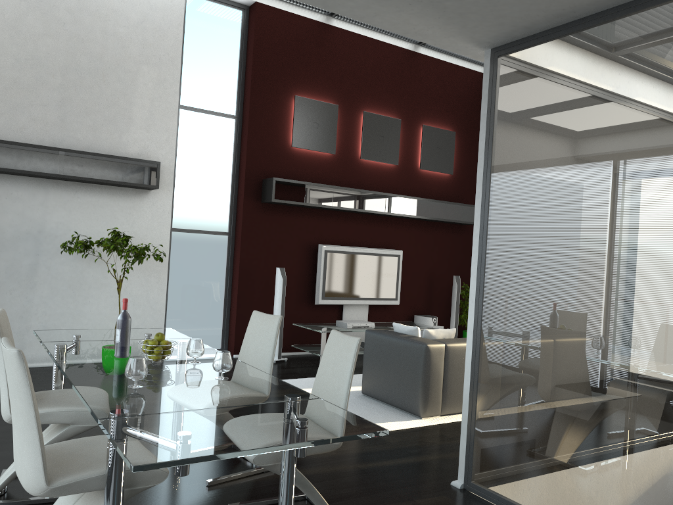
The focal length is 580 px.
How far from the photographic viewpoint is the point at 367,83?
833 cm

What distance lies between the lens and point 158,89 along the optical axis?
674cm

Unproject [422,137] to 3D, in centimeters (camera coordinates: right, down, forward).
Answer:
(131, -175, 885)

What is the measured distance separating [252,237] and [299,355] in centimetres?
171

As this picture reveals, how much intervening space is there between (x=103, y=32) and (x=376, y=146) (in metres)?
3.82

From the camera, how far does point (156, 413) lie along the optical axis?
2.22 meters

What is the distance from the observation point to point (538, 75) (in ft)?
10.7

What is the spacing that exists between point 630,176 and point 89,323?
221 inches

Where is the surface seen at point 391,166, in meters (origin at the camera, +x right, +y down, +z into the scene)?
(0.81, -1.28, 8.61)

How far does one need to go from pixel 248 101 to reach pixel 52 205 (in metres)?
2.65

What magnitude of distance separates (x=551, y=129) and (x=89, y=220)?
5.03m

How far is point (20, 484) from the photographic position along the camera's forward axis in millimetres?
3231

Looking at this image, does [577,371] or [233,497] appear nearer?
[577,371]

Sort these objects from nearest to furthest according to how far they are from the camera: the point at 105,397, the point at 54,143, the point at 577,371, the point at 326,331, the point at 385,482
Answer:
the point at 105,397
the point at 577,371
the point at 385,482
the point at 54,143
the point at 326,331

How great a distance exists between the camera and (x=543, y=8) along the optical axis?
297 cm

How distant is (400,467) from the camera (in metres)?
3.87

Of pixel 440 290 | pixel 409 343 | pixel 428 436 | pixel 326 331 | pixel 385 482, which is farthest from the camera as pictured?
pixel 440 290

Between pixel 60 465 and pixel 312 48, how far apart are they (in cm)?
659

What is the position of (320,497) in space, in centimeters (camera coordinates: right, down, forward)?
(-8, 124, 294)

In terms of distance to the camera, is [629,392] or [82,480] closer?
[82,480]

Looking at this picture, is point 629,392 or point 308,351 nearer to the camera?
point 629,392

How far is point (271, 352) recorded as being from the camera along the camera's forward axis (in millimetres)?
3711

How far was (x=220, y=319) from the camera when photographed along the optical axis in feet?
24.5
